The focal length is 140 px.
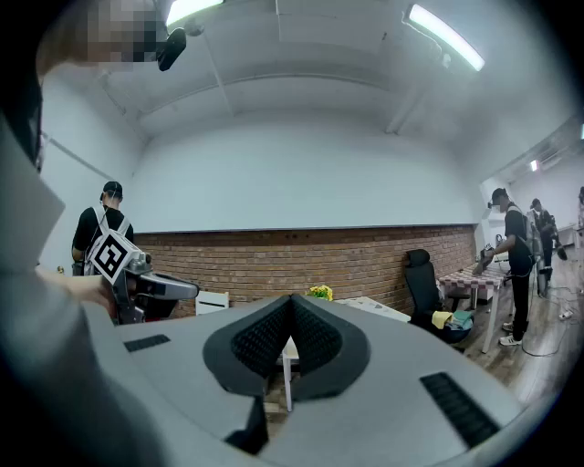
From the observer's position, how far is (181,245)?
129.9 cm

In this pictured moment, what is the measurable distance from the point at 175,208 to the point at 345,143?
2066mm

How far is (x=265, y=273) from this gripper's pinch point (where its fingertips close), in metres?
1.217

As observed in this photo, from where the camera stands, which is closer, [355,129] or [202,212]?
[202,212]

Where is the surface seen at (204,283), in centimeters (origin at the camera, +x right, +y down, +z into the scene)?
(-89.8, 53.9, 121.3)

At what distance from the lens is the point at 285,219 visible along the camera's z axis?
1.212m

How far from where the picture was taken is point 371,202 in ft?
4.134

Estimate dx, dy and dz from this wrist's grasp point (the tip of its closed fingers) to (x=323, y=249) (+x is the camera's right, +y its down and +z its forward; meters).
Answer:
(0.295, 0.132, 1.189)

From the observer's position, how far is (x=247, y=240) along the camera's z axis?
131.4cm

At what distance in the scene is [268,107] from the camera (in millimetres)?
1526

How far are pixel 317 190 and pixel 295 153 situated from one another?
0.491m

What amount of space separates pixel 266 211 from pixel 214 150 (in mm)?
1068

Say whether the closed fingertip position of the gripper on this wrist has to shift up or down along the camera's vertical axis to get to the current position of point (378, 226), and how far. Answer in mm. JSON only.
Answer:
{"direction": "up", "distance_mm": 87}

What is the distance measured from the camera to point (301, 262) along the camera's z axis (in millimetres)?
1269

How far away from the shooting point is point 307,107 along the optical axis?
5.064ft

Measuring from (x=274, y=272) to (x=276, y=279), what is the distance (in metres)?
0.070

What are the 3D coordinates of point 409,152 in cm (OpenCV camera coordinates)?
(161.0, -107.7, 143.1)

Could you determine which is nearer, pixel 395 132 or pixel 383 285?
pixel 383 285

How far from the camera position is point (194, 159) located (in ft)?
4.499

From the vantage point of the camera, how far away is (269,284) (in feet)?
4.009

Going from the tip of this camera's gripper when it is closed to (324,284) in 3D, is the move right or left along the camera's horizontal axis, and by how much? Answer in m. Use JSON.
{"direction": "right", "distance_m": 0.297}

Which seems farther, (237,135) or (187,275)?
(237,135)

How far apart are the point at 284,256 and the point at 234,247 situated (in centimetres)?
49.7

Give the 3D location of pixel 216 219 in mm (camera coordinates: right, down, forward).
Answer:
(-727, -103, 1212)

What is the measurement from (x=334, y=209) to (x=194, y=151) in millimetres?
1823
